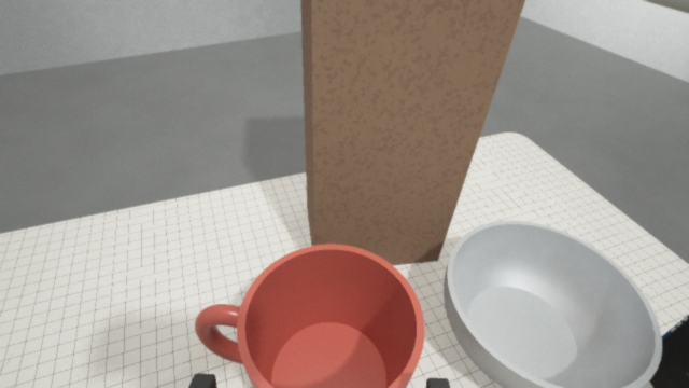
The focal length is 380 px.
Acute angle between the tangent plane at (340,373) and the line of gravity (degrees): 90
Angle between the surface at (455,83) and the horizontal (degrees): 90
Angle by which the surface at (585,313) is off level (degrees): 49
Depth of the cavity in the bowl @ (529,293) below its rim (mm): 42
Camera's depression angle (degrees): 42
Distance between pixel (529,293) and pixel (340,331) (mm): 132
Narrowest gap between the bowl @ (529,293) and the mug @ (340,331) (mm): 27
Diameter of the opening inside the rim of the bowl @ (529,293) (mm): 104
